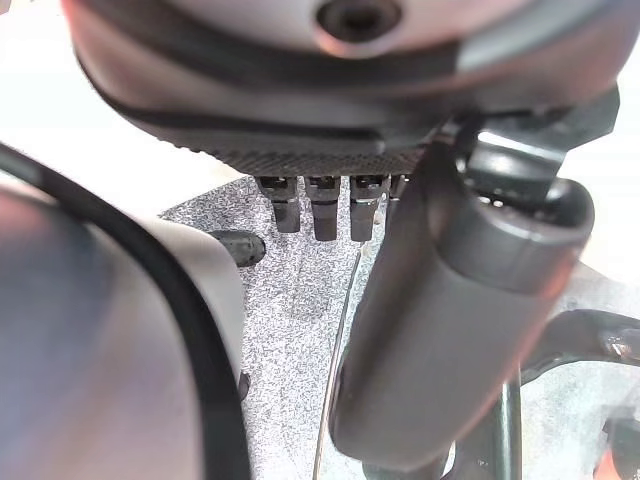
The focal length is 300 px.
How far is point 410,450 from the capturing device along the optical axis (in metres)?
0.09

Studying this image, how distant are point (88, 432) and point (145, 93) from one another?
111 mm

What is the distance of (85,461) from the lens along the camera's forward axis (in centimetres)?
9.5

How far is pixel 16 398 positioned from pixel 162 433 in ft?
0.17

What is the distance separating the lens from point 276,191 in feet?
0.43

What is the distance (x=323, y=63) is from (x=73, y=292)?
0.418ft

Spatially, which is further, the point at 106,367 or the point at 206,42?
the point at 106,367

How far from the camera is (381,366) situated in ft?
0.24

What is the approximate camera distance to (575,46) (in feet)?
0.13

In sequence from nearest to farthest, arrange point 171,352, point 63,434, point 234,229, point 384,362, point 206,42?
point 206,42, point 384,362, point 63,434, point 171,352, point 234,229

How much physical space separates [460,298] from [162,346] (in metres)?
0.13

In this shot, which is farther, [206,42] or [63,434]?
[63,434]

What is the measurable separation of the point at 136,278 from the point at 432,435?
0.14 metres

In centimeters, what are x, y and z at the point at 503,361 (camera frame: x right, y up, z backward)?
(3.5, -2.2, -6.3)

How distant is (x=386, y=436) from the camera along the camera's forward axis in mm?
85

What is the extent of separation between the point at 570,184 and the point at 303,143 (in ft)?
0.17

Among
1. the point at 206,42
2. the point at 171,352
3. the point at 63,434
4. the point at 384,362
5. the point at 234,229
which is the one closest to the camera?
the point at 206,42

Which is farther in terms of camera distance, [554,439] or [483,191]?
[554,439]

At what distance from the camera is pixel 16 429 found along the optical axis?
8.5cm

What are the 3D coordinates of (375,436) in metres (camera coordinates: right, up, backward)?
(0.012, -0.052, -0.087)

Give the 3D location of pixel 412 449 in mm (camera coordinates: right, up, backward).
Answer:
(22, -56, -86)

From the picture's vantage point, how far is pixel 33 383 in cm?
9.4

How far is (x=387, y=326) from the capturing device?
0.07m
